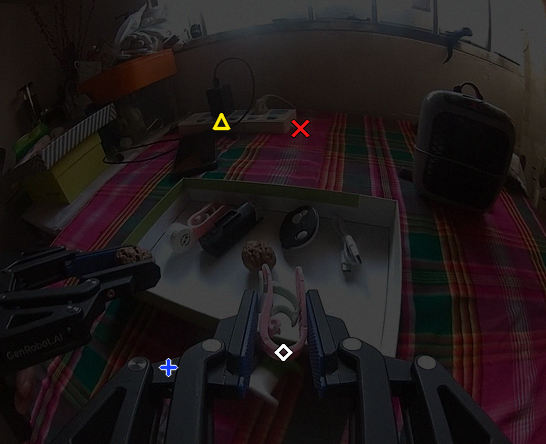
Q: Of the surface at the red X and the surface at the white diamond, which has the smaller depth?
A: surface at the white diamond
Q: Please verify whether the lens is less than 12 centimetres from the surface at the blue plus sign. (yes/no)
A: yes
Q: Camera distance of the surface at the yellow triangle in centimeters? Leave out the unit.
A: 44.8
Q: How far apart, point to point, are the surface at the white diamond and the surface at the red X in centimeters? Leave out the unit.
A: 40.8
